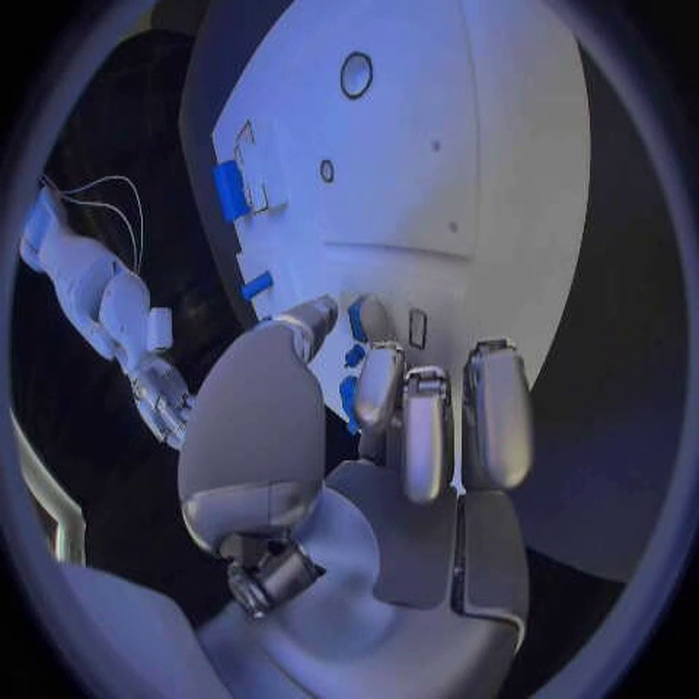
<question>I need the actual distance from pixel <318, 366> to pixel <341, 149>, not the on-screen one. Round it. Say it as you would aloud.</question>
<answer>eight inches</answer>
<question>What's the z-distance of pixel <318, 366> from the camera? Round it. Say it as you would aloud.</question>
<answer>ten inches</answer>
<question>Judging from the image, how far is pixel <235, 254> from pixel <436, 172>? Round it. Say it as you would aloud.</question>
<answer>thirteen inches</answer>
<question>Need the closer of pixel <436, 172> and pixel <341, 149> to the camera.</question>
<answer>pixel <436, 172></answer>
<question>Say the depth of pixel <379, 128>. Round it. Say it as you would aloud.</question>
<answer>three inches</answer>
